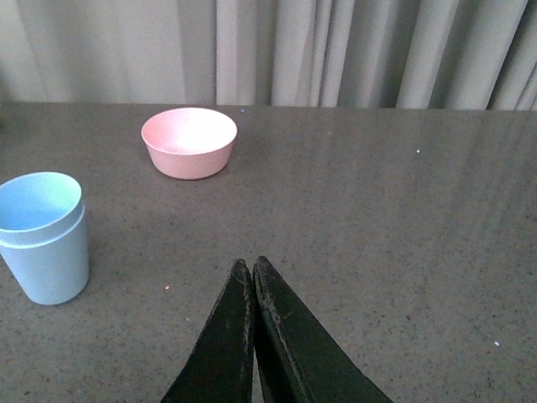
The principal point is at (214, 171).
Estimate the camera-relative 3D coordinates of the cup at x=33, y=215. Units: inches. Axes: x forward, y right, z up.
Answer: (15.2, -6.3, -1.5)
